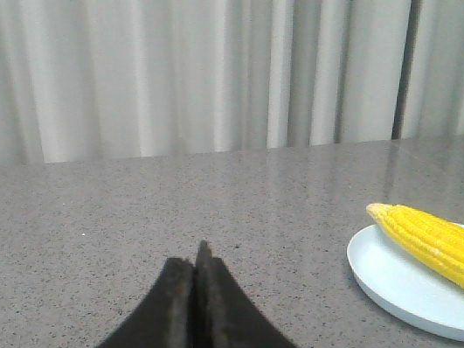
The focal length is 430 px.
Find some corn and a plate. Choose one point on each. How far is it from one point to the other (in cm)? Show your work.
Corn: at (441, 244), depth: about 40.4 cm
Plate: at (400, 284), depth: about 40.9 cm
Gap in the image plane: about 5.3 cm
Depth gap = 40.9 - 40.4 = 0.5 cm
Straight-line distance = sqrt(gap in the image plane^2 + depth gap^2) = sqrt(5.3^2 + 0.5^2) = 5.3 cm
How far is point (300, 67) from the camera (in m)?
0.779
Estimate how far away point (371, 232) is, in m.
0.472
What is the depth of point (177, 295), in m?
0.094
